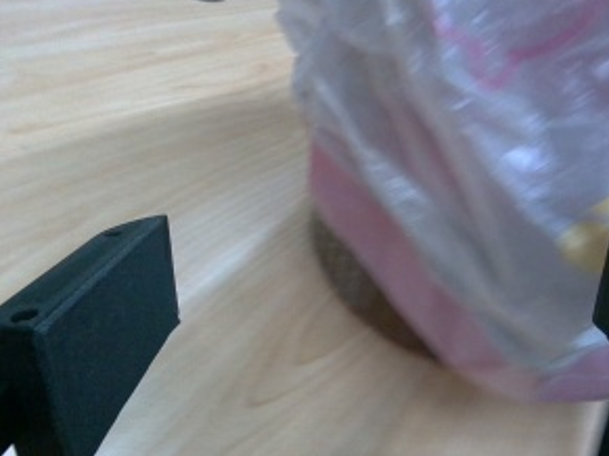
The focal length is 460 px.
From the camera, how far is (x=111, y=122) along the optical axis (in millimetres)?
315

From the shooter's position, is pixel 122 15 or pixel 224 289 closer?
pixel 224 289

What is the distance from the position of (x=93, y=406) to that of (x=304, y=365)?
5.69 inches

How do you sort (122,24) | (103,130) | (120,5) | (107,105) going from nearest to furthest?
(103,130), (107,105), (122,24), (120,5)

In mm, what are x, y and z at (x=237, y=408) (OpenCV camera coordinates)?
(-27, 74, 189)

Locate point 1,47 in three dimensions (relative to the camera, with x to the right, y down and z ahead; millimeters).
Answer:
(-227, -136, 358)

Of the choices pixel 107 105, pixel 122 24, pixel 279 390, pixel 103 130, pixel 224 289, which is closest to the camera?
pixel 279 390

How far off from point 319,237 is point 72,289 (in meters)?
0.199

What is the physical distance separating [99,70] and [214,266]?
0.709 feet

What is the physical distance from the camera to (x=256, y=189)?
291 millimetres

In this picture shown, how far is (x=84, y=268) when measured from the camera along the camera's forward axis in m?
0.075

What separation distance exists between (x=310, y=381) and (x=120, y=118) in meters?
0.225

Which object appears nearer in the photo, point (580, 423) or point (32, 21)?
point (580, 423)

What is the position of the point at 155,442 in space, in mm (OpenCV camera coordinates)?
(-55, 80, 175)

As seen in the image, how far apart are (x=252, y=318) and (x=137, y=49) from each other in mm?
289

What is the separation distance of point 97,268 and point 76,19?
0.426 m

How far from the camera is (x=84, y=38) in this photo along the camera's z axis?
394 mm

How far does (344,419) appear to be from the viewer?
0.192m

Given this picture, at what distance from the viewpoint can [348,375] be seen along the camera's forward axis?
20.8 cm

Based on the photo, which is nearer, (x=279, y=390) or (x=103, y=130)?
(x=279, y=390)

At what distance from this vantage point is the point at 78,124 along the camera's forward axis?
0.306m

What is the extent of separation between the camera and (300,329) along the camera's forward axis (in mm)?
221

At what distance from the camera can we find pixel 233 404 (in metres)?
0.190
